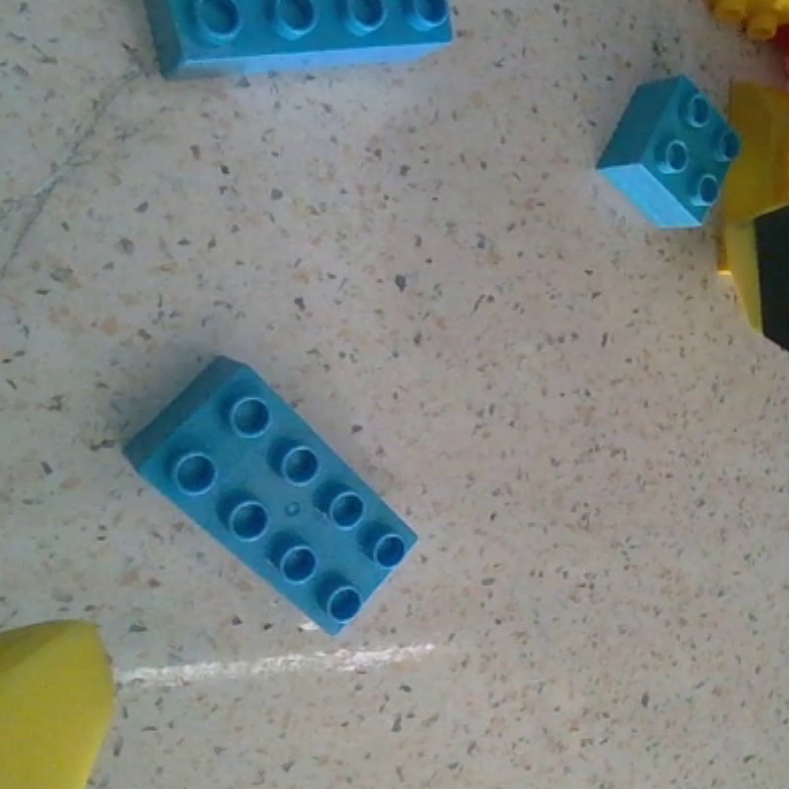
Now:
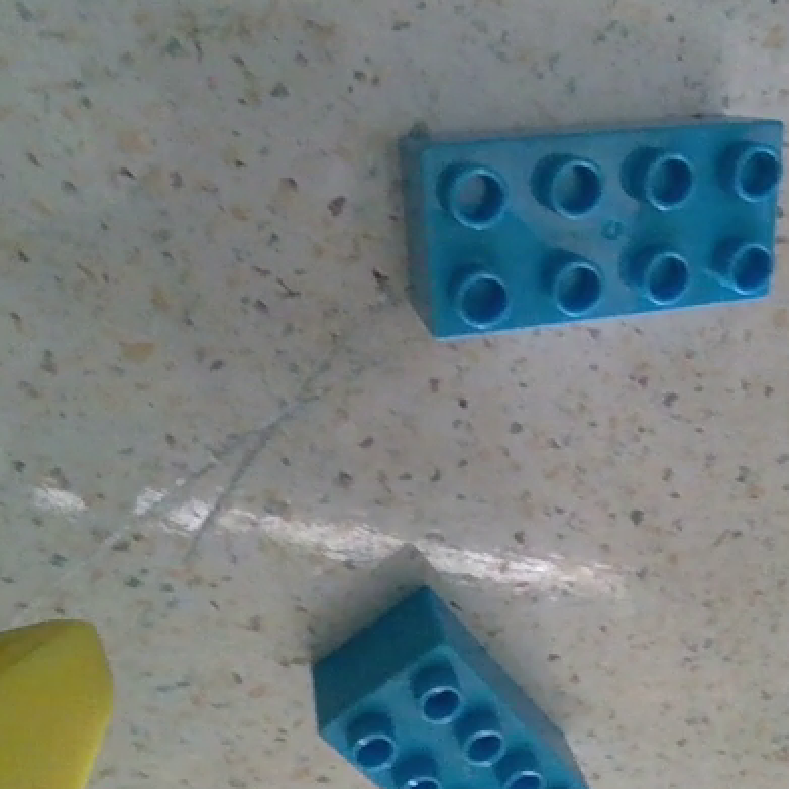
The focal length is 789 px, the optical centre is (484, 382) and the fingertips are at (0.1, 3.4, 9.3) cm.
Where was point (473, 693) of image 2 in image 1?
[283, 421]
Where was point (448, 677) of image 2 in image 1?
[255, 394]
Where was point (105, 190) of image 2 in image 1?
out of view
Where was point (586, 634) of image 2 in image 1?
[381, 402]
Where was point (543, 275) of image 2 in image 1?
[266, 4]
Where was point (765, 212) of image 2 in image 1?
out of view
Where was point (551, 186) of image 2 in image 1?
out of view
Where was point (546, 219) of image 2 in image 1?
out of view
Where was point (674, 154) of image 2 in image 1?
out of view
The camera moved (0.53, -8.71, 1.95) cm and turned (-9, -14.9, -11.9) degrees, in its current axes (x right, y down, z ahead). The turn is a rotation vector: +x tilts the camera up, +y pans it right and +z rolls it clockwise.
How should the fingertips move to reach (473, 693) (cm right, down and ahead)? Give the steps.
Match in image 1: (283, 421)
Lens distortion: small
Corrected for the turn = (283, 421) rotated by (9, 14.9, 11.9) degrees = (500, 277)
Parallax in y = 277 - 693 = -416 px
Pixels from centre = 277 - 382 = -105 px
Depth = (focal length * move down - pixels from centre * move ahead) / parallax = (789 * (-8.71) - (-105) * 1.95) / (-416) = (-6872.19 - (-204.75)) / (-416) = -6667.44 / (-416) = 16.0 cm
Right of the camera = (x - centre x) * depth / focal length = (473 - 484) * 16.0 / 789 = -0.2 cm
Down from the camera = (y - centre y) * depth / focal length = (693 - 382) * 16.0 / 789 = 6.3 cm
From the fingertips = (right, down, depth) - fingertips = (-0.2, 6.3, 16.0) - (0.1, 3.4, 9.3) = (-0.3, 2.9, 6.7) cm
Between the fingers? no
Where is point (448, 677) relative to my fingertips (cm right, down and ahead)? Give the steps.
Match in image 1: (255, 394)
Lens distortion: small
Corrected for the turn = (255, 394) rotated by (9, 14.9, 11.9) degrees = (479, 246)
Parallax in y = 246 - 677 = -431 px
Pixels from centre = 246 - 382 = -136 px
Depth = (focal length * move down - pixels from centre * move ahead) / parallax = (789 * (-8.71) - (-136) * 1.95) / (-431) = (-6872.19 - (-265.2)) / (-431) = -6606.99 / (-431) = 15.3 cm
Right of the camera = (x - centre x) * depth / focal length = (448 - 484) * 15.3 / 789 = -0.7 cm
Down from the camera = (y - centre y) * depth / focal length = (677 - 382) * 15.3 / 789 = 5.7 cm
From the fingertips = (right, down, depth) - fingertips = (-0.7, 5.7, 15.3) - (0.1, 3.4, 9.3) = (-0.8, 2.3, 6.0) cm
Between the fingers? no
